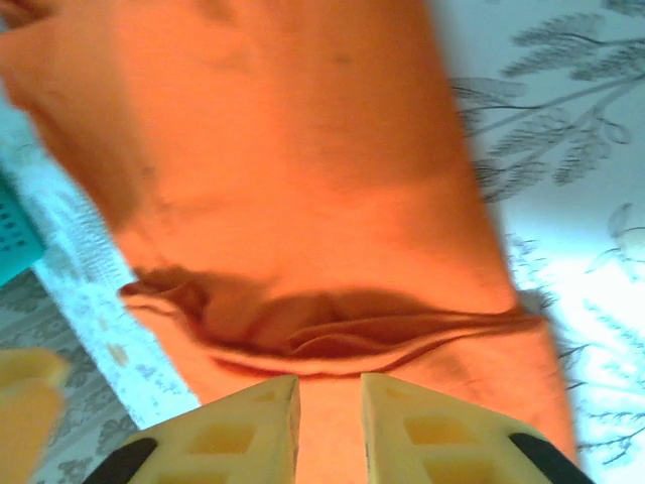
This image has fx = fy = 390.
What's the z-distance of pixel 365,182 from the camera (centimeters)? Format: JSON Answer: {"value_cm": 11.5}
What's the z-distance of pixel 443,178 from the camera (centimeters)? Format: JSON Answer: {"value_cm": 10.3}
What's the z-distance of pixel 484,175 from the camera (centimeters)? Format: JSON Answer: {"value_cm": 10.0}
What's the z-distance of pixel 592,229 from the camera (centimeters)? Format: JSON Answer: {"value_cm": 9.0}
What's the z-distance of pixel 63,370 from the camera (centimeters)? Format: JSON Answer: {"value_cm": 17.4}
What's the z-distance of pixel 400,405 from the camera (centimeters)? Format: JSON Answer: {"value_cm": 7.3}
